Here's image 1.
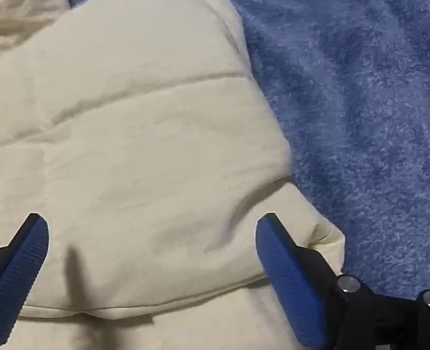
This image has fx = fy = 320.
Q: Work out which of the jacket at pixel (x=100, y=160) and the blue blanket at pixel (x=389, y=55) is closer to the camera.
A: the jacket
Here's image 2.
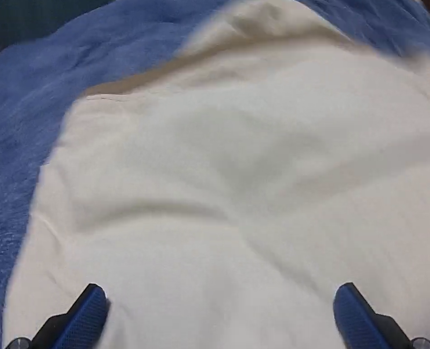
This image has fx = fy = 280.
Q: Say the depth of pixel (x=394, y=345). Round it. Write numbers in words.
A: six centimetres
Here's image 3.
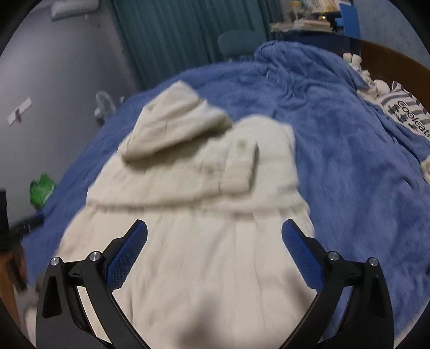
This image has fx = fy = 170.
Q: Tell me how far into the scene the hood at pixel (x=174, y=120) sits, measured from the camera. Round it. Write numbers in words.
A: thirty-four centimetres
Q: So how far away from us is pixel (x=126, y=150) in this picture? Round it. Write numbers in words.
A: thirty-six centimetres
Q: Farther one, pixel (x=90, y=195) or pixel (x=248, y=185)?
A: pixel (x=90, y=195)
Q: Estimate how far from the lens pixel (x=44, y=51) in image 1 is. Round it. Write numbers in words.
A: twenty centimetres
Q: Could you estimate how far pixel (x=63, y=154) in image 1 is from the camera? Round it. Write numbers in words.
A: sixteen centimetres
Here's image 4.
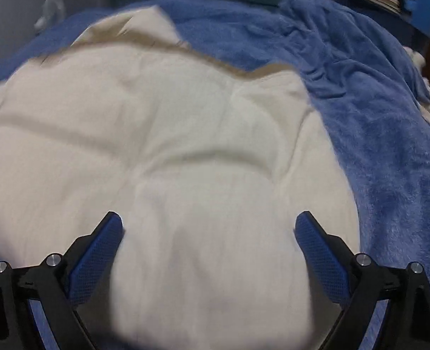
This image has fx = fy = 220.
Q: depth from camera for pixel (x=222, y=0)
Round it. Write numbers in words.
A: sixty-seven centimetres
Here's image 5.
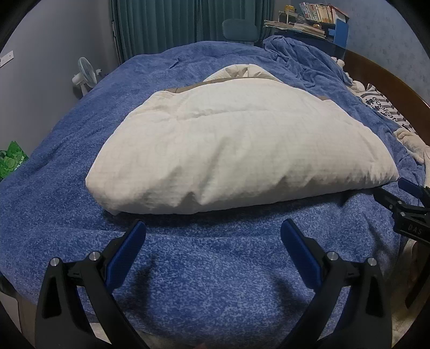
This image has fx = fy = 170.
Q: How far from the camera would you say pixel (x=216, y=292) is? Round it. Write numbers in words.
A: eleven centimetres
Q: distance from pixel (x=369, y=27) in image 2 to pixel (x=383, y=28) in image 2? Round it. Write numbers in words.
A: four centimetres
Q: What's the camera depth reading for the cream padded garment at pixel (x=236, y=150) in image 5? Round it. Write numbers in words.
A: sixteen centimetres
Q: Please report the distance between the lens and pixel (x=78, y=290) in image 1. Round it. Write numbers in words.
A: thirteen centimetres
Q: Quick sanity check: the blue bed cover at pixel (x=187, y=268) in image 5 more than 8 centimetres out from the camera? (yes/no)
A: yes
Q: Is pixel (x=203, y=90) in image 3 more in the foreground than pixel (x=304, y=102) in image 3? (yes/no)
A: no
